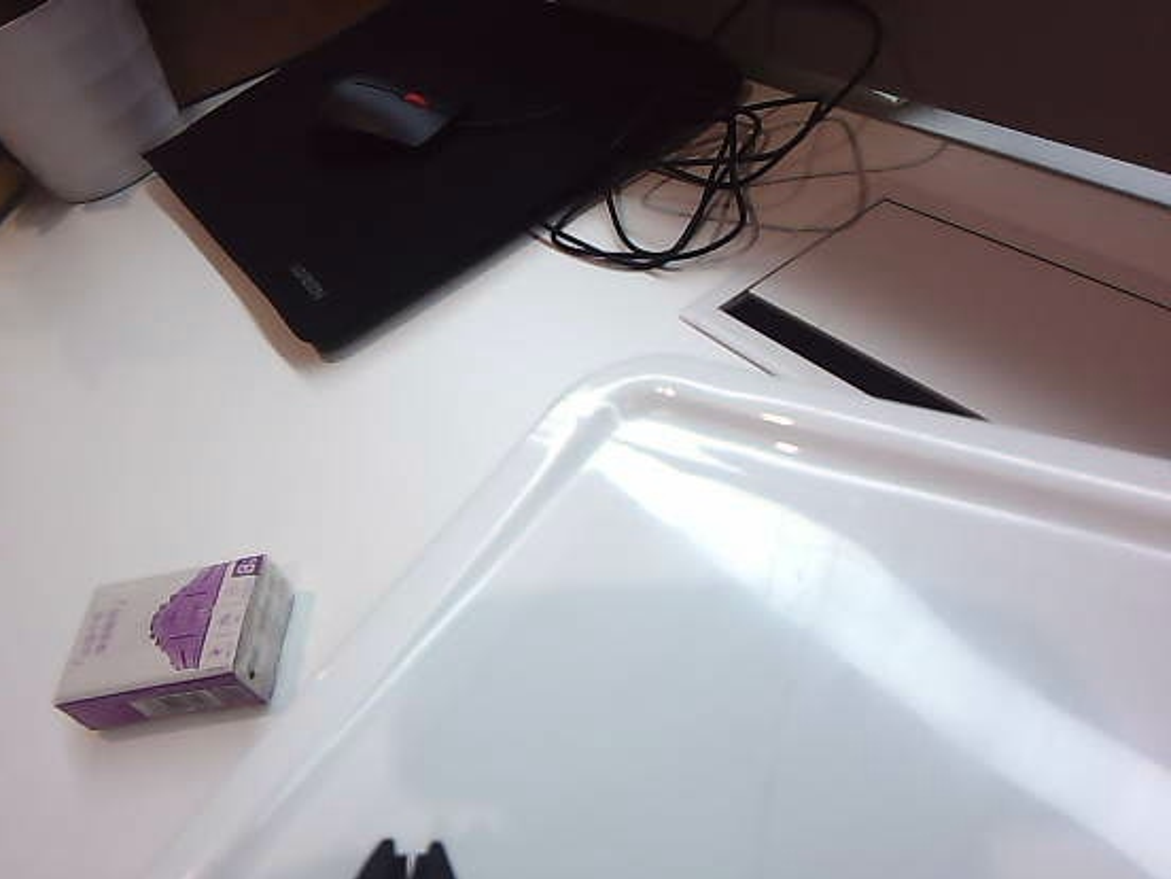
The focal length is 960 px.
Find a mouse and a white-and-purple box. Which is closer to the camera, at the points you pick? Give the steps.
Mouse: pixel (361, 105), depth ≈ 57.3 cm
White-and-purple box: pixel (179, 642), depth ≈ 34.5 cm
Depths: 34.5 < 57.3
Closer to the camera: white-and-purple box
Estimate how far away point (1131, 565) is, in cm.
27.9
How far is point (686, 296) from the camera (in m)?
0.433
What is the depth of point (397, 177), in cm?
55.0
